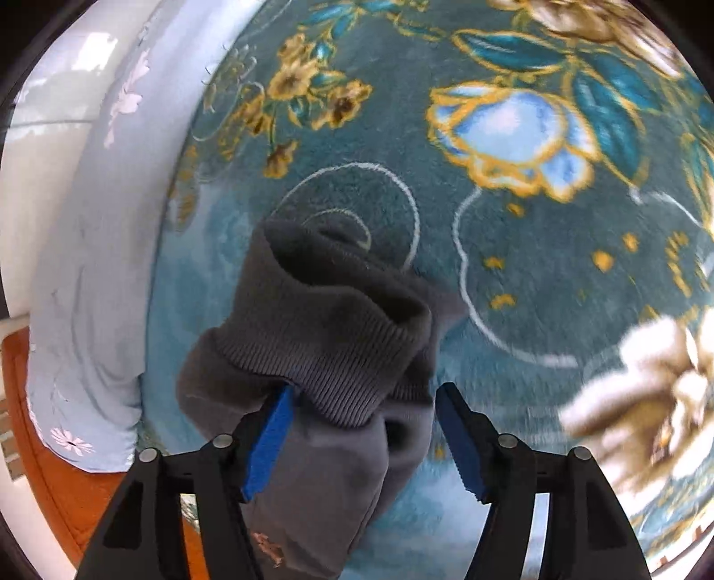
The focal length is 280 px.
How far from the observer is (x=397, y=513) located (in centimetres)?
16.6

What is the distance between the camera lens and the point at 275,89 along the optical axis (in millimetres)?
142

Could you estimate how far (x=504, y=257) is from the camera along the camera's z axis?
0.355 feet

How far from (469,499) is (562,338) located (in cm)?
11.9

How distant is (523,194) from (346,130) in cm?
9.8

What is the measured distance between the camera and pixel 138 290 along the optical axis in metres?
0.278

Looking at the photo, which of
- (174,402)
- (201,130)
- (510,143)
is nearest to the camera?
(510,143)

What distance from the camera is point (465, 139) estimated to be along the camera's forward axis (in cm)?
10.4

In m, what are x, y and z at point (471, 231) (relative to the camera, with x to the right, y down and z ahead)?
(0.050, -0.035, 0.113)

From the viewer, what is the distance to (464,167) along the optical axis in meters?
0.107

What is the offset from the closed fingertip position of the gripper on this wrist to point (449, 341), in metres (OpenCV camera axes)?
(0.042, -0.021, -0.001)

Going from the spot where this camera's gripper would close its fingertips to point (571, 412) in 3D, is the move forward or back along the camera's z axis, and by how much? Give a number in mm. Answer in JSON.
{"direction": "back", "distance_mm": 27}

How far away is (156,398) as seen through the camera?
1.129ft

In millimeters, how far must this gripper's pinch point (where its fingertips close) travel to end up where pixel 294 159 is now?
136

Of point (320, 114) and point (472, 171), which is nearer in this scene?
point (472, 171)

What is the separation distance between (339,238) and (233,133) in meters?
0.134

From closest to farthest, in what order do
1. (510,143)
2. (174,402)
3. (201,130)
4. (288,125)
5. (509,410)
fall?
1. (510,143)
2. (509,410)
3. (288,125)
4. (201,130)
5. (174,402)

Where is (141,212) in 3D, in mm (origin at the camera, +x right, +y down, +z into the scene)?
(-257, -115, 231)

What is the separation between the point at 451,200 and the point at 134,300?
15.50 inches

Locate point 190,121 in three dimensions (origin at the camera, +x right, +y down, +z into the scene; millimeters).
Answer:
(-171, -190, 187)

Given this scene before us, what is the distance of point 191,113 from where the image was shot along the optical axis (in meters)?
0.183

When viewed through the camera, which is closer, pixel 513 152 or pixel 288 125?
pixel 513 152

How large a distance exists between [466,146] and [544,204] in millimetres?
45

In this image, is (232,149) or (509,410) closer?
(509,410)

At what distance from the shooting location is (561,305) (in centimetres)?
9.9

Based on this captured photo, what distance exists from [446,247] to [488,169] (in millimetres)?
43

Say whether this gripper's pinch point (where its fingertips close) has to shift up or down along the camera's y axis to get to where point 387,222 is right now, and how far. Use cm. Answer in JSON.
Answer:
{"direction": "up", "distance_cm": 8.0}
